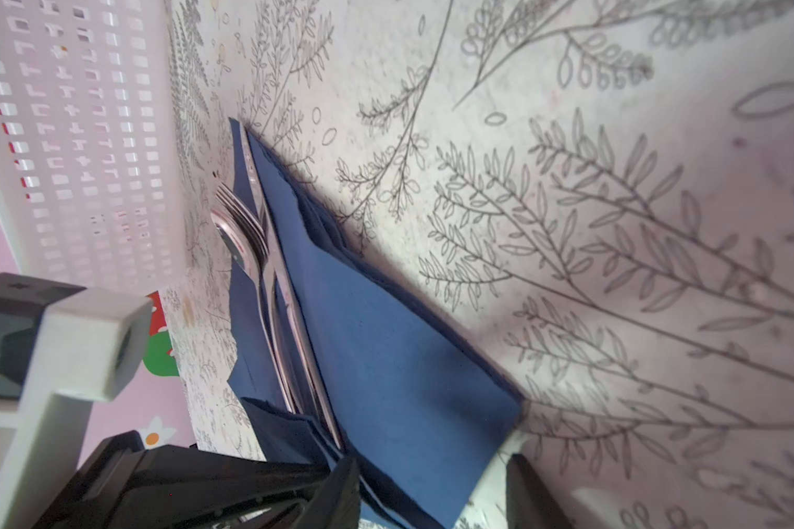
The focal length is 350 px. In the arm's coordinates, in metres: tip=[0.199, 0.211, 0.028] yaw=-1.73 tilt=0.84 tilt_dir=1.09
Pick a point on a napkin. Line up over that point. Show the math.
Napkin: at (426, 408)
Going straight down, the gripper lands at: (466, 450)
Gap right in the image ≈ -0.016 m
Gap up in the image ≈ 0.006 m
Image right, in the arm's axes = (cos(yaw), sin(yaw)) = (cos(-1.73), sin(-1.73)) = (-0.159, -0.987)
Image up, in the arm's axes = (-sin(yaw), cos(yaw)) = (0.987, -0.159)
Move = gap right × image right + gap up × image up = -0.016 × (-0.159, -0.987) + 0.006 × (0.987, -0.159) = (0.008, 0.015) m
New position = tip + move = (0.199, 0.211) + (0.008, 0.015) = (0.207, 0.226) m
Distance to move = √(0.008² + 0.015²) = 0.017 m
Lined up to begin with (within 0.02 m)? 0.017 < 0.02, so yes
